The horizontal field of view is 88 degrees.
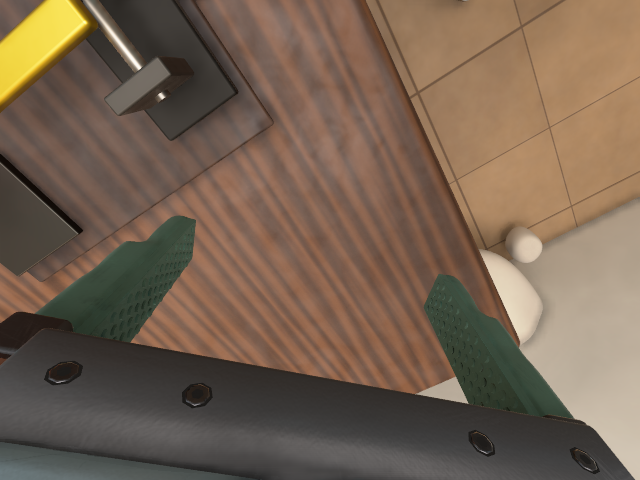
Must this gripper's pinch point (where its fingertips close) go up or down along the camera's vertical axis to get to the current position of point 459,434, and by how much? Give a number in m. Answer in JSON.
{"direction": "down", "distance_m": 0.023}

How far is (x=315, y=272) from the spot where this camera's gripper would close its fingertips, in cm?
27.1

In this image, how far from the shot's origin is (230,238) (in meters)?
0.395

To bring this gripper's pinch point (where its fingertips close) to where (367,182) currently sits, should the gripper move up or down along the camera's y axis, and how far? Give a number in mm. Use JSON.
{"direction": "up", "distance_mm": 76}

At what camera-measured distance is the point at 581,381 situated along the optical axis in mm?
856

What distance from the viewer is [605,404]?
2.605ft

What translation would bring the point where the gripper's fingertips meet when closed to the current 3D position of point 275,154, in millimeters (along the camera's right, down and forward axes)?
(-46, -102, 200)

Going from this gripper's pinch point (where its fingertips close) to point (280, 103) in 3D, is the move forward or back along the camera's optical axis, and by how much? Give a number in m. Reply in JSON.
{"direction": "forward", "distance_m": 0.178}

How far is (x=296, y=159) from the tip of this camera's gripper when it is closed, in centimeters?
22.7

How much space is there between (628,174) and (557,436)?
4.967 feet

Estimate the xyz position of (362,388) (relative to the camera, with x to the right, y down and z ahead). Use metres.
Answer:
(0.008, 0.029, 0.064)

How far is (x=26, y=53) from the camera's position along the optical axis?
0.216 m

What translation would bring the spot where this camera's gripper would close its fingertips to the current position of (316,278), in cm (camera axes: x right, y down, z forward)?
(-0.3, 3.7, 27.4)

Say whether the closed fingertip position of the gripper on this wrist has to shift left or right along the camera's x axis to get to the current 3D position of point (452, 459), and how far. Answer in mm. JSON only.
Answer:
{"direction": "right", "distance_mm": 23}

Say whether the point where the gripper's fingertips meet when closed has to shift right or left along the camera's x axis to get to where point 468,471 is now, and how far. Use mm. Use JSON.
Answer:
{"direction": "right", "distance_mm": 26}

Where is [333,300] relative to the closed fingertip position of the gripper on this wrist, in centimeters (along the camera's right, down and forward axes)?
(1.9, 6.9, 29.1)

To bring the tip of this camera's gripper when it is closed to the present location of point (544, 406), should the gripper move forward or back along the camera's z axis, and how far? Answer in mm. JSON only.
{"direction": "back", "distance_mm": 62}

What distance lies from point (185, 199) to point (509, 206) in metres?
1.162

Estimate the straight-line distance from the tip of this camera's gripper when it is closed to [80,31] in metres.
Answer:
0.219

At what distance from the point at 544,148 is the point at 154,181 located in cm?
120.4
